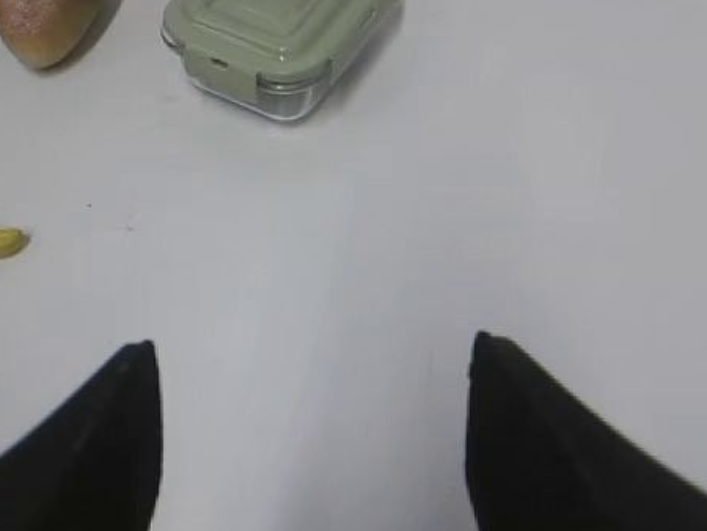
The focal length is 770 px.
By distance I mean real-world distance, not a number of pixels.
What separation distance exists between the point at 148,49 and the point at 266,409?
0.256m

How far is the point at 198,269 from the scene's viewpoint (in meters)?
0.397

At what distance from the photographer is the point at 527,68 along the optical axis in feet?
1.600

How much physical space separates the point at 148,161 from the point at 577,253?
0.242 metres

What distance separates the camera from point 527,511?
9.6cm

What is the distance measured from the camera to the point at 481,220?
0.422 metres

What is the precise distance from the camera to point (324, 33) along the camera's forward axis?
417 millimetres

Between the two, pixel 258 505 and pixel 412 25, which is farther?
pixel 412 25

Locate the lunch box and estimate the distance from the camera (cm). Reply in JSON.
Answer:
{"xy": [283, 7], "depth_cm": 42.4}

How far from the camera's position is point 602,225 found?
423 millimetres

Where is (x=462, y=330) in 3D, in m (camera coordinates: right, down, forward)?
(0.054, 0.032, 0.385)

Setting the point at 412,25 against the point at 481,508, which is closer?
the point at 481,508

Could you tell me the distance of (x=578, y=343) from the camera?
0.383 meters

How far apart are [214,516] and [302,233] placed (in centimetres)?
15.1

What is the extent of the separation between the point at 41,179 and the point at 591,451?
0.396m

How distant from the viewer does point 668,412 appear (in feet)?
1.201

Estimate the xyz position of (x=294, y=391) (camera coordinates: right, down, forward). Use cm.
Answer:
(-2.8, 5.9, 36.4)

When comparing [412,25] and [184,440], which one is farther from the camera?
[412,25]
